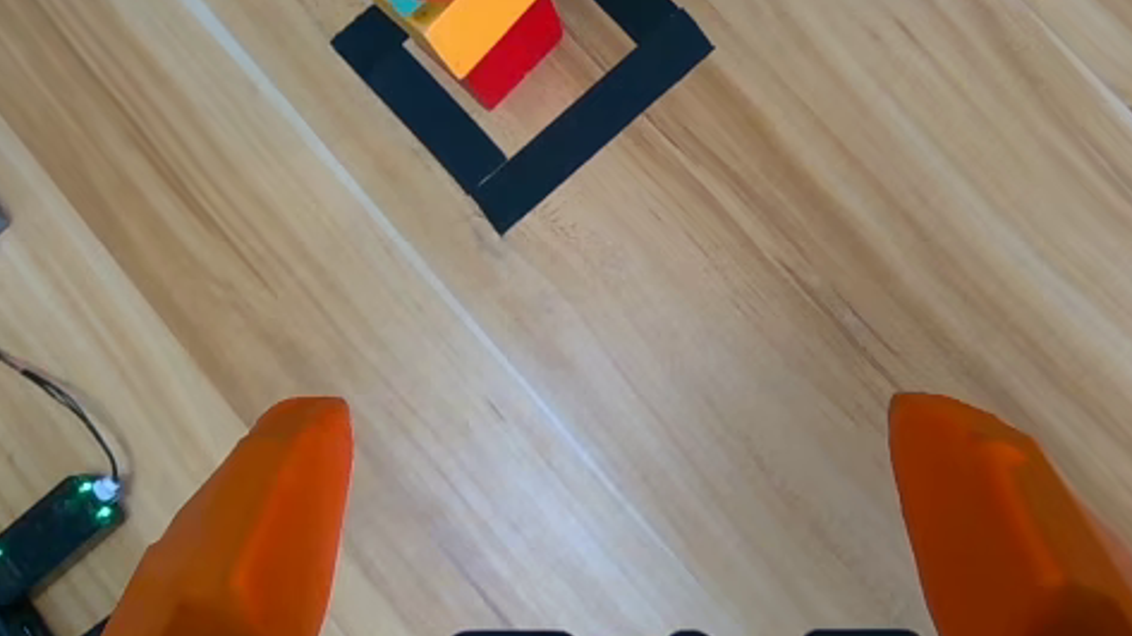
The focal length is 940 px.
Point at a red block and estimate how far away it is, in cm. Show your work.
Position in the image: (532, 34)
Opposite edges: (479, 98), (556, 10)
Size in the image = √((556 - 479)² + (98 - 10)²) = 117 px
Physical size ≈ 4.0 cm
Distance from the camera = focal length · physical size / size in the image = 940 · 4.0 / 117 = 32.1 cm
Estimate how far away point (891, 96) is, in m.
0.327
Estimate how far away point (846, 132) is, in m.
0.329
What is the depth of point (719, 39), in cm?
33.7
